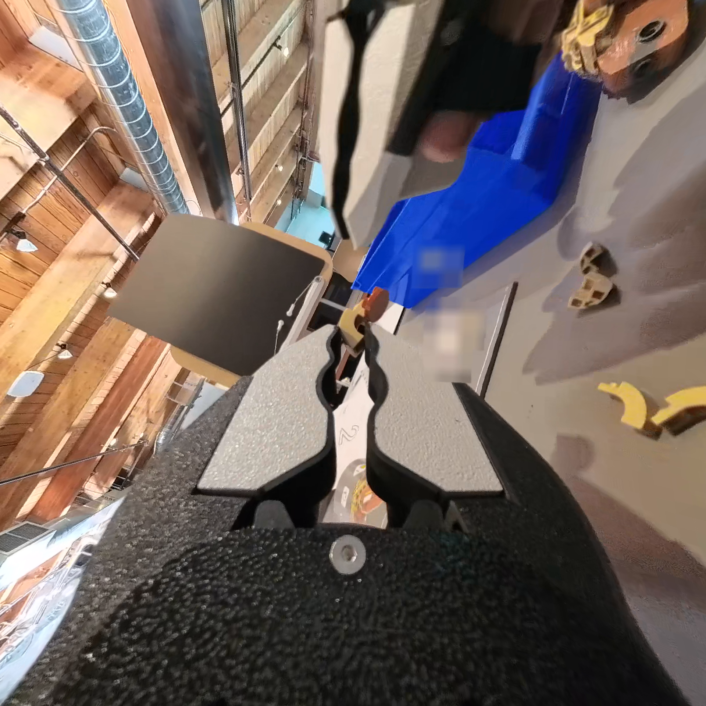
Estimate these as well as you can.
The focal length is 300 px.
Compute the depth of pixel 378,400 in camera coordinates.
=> Around 0.089 meters
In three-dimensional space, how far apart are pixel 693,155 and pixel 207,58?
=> Around 2.976 meters
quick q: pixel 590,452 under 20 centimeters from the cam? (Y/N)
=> Y
